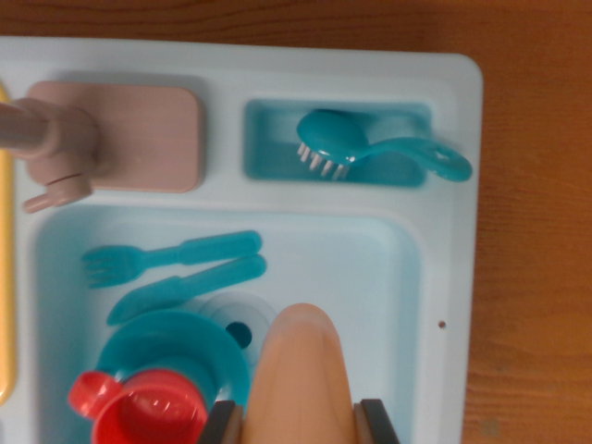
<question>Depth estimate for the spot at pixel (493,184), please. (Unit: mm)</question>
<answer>372</answer>
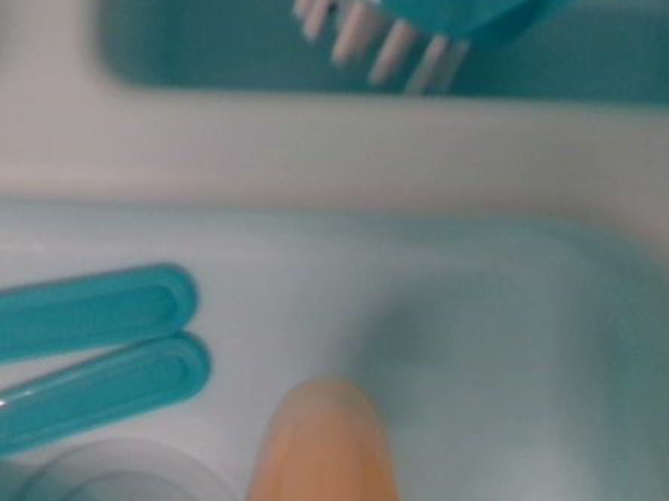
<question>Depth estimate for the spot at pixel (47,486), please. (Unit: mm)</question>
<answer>202</answer>
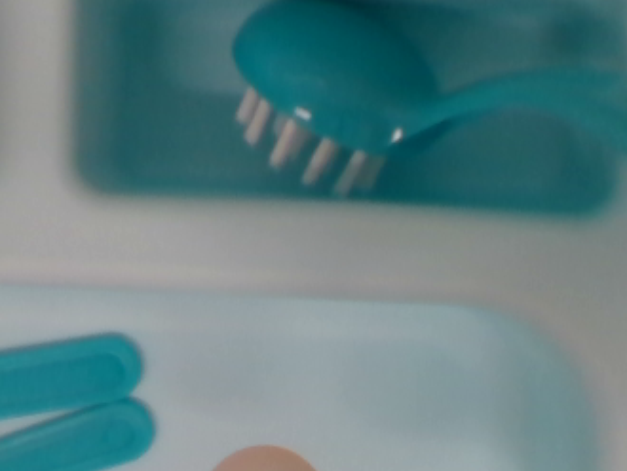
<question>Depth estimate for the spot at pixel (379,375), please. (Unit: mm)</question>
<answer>261</answer>
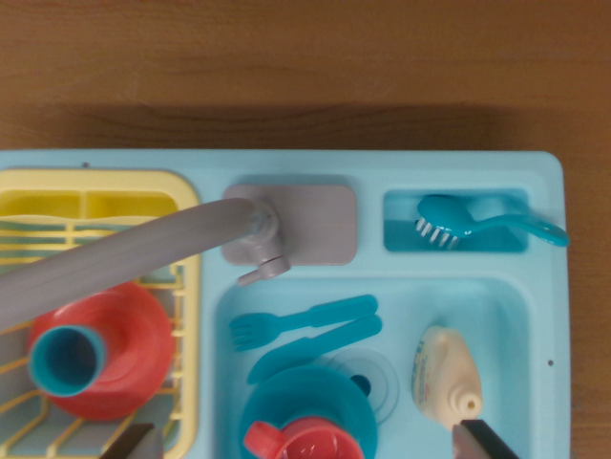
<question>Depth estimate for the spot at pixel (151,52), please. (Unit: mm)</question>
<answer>471</answer>
